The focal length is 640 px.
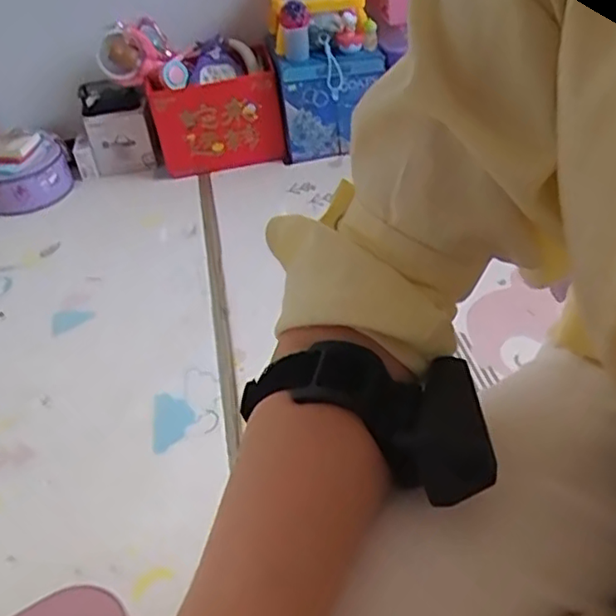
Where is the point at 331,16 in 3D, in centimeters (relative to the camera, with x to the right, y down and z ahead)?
(4.7, -57.8, 126.5)

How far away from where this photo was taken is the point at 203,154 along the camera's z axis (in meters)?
1.322

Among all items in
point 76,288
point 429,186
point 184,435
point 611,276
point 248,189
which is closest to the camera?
point 611,276

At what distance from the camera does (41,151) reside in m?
1.300

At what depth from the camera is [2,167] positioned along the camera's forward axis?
1.273 metres

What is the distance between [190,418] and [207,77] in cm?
73.1

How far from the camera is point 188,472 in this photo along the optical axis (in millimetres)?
880

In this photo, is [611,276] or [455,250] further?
[455,250]

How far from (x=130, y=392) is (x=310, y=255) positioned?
777 millimetres

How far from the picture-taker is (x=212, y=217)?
1256mm

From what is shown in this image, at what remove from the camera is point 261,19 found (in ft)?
4.511

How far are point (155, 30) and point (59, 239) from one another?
0.464m

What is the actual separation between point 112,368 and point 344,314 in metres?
0.835

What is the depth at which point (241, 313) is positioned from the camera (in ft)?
3.537

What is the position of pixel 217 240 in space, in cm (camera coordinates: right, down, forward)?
(-16.9, -12.6, 119.1)

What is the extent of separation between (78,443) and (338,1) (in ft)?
3.152

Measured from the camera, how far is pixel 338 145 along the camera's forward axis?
1392 mm

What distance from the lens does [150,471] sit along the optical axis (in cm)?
89.2

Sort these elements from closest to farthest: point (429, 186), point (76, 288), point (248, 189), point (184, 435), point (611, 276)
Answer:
point (611, 276), point (429, 186), point (184, 435), point (76, 288), point (248, 189)

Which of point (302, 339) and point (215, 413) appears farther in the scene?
point (215, 413)

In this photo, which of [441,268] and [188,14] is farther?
[188,14]

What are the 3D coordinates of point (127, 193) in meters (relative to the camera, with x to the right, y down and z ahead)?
(-0.380, -0.242, 1.345)

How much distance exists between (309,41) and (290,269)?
1048 mm
